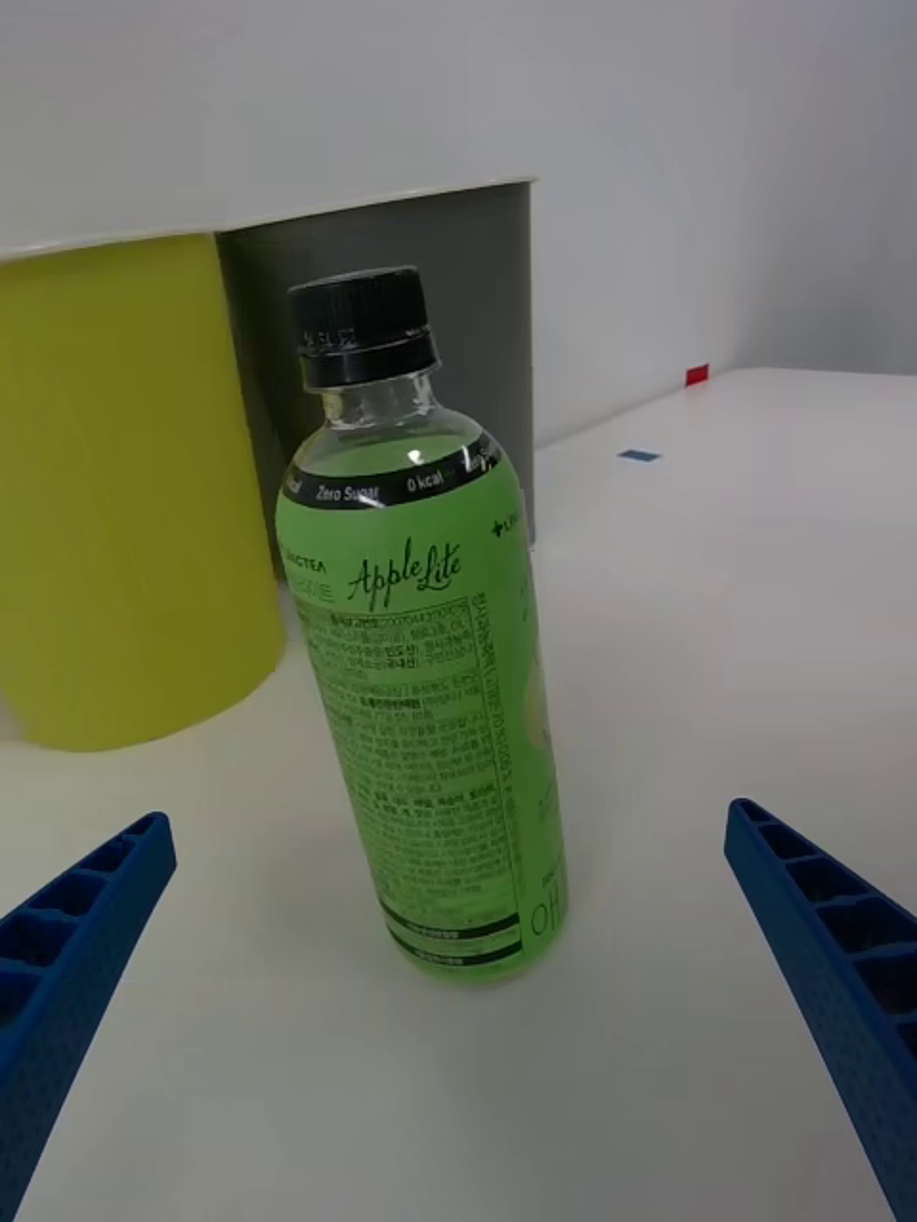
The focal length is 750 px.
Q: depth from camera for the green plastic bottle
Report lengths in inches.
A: Around 6.5 inches.
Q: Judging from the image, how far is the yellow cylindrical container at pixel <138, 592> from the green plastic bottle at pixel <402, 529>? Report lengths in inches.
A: Around 9.1 inches.
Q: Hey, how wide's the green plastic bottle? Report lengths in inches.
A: Around 2.3 inches.
